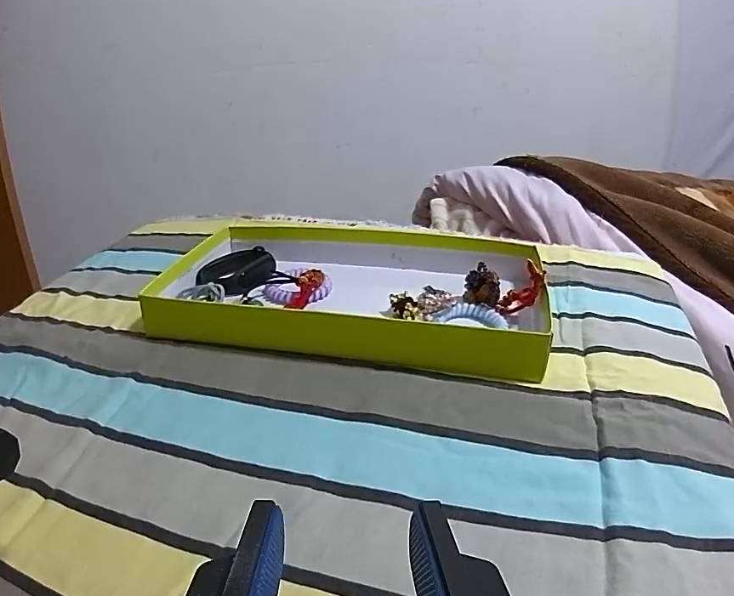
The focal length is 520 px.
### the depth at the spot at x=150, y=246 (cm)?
Depth: 53.2 centimetres.

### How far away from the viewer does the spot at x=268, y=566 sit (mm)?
93 millimetres, roughly.

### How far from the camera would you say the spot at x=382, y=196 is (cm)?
Roughly 149.5 centimetres from the viewpoint.

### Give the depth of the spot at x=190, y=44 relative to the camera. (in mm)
Roughly 1181 millimetres from the viewpoint.

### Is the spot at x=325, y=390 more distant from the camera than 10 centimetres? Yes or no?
Yes.

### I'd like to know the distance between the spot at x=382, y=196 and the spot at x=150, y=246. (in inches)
About 40.5 inches apart.

